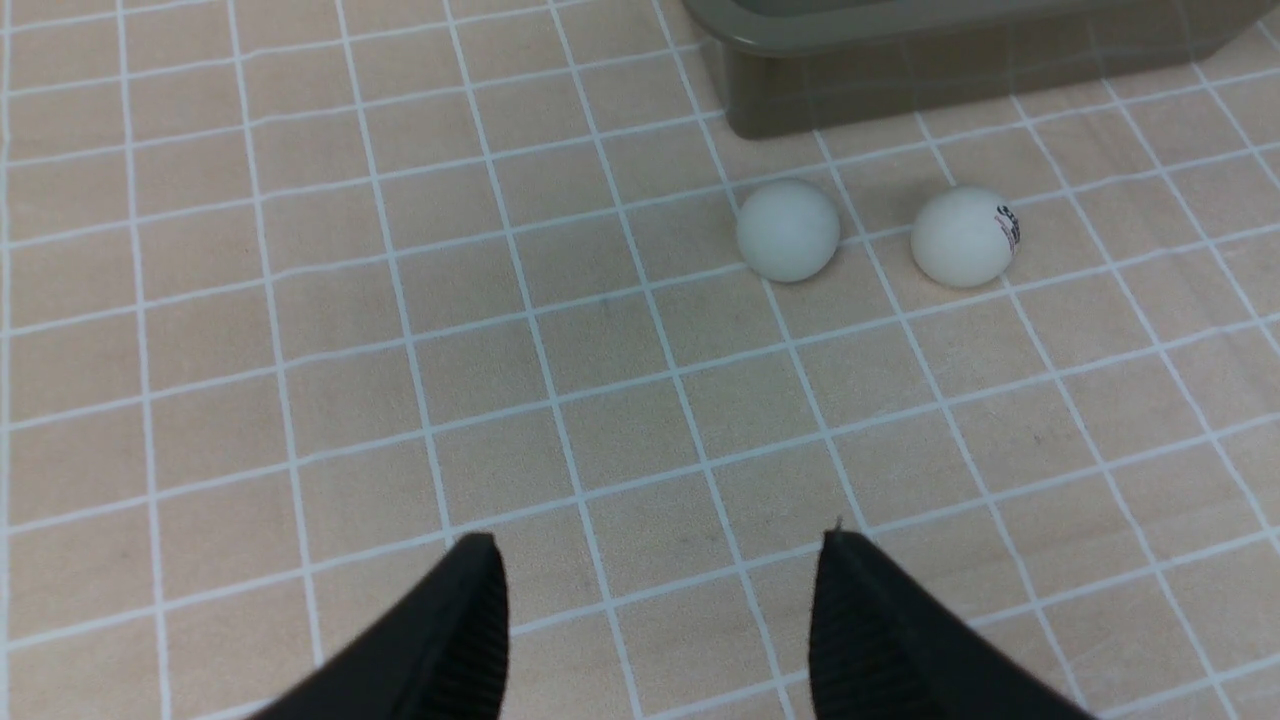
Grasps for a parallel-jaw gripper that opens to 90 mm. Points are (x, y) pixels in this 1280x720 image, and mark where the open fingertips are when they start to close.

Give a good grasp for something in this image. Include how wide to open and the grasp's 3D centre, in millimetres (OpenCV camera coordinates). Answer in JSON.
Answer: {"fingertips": [[707, 226], [853, 273]], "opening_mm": 61, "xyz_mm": [54, -49, 360]}

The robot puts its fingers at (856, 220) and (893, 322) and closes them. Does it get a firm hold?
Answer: No

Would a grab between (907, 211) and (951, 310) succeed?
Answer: Yes

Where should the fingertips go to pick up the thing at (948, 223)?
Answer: [[898, 208], [1006, 308]]

